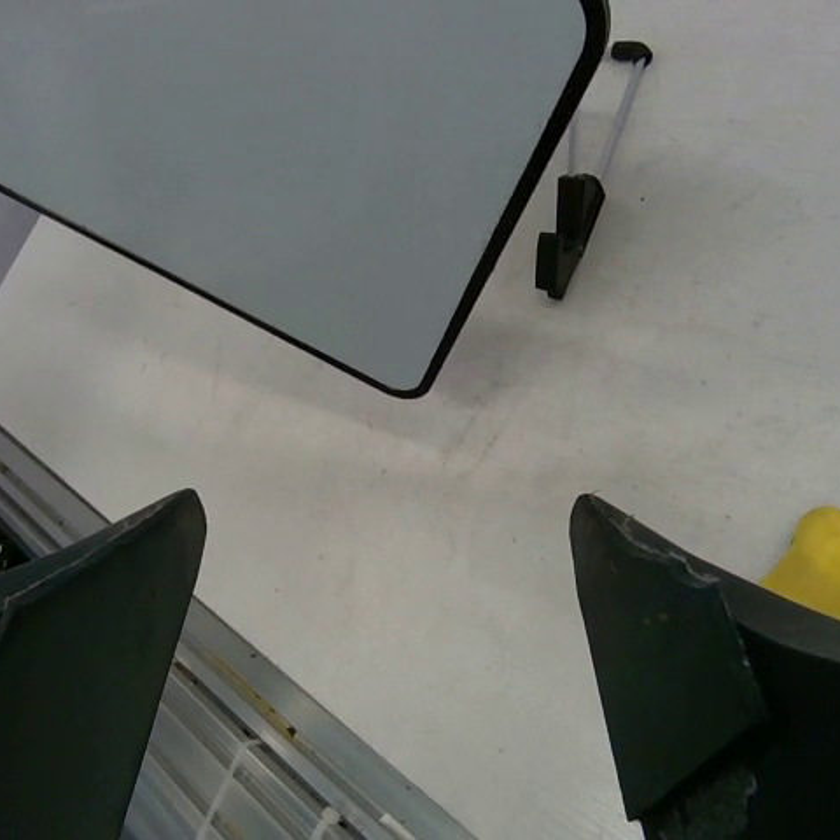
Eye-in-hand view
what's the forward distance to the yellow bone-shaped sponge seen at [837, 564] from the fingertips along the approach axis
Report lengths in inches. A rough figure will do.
2 in

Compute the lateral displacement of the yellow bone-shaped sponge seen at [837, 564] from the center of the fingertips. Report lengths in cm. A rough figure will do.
right by 18 cm

